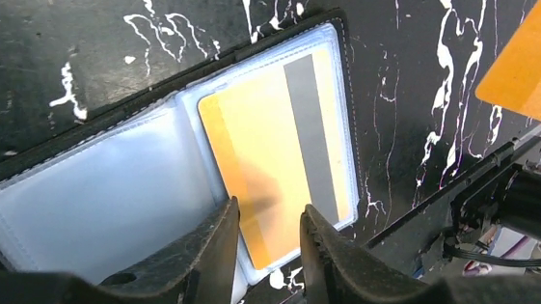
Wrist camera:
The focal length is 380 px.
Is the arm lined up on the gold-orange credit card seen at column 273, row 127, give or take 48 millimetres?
yes

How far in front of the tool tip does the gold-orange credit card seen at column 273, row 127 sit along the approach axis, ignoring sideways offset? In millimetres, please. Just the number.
24

